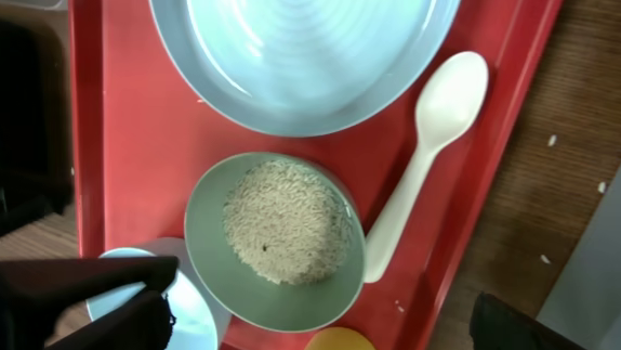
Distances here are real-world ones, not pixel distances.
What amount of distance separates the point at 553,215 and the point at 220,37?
0.778 feet

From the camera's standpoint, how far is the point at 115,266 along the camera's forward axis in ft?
0.428

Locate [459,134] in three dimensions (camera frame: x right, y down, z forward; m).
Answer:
(0.086, -0.023, 0.200)

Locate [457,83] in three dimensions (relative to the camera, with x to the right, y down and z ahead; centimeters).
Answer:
(8.1, -5.0, 19.3)

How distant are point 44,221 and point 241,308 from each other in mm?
241

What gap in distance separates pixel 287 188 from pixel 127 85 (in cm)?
15.1

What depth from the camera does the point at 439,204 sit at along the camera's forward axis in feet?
0.726

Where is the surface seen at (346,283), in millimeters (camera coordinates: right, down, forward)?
(23, 69, 221)

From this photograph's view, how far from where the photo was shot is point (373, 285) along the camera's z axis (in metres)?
0.251

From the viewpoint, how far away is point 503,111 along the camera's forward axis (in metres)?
0.188

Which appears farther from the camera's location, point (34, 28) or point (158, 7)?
point (34, 28)

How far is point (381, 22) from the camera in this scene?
203mm

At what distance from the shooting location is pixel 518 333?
0.234 feet

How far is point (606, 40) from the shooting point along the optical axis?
17.8cm

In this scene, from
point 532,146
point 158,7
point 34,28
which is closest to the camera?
point 532,146

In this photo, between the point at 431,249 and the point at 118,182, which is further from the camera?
the point at 118,182

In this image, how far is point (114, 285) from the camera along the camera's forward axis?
0.126 m

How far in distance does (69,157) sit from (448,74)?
313 millimetres

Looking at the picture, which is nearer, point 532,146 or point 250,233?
point 532,146

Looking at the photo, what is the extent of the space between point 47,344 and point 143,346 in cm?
4.2

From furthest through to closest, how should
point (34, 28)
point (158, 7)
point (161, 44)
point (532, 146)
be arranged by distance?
point (34, 28) > point (161, 44) > point (158, 7) > point (532, 146)

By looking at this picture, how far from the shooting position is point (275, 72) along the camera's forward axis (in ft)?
0.755

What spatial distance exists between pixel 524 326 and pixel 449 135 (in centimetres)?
14.6
